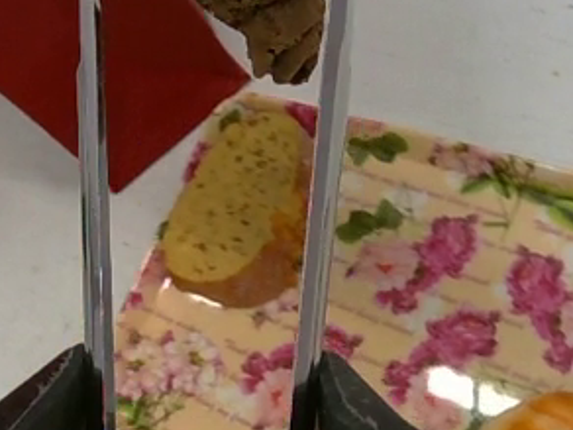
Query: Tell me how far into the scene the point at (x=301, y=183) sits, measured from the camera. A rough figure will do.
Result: ~42 centimeters
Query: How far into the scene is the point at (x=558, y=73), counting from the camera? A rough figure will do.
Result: ~43 centimeters
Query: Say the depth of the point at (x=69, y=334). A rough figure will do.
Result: ~46 centimeters
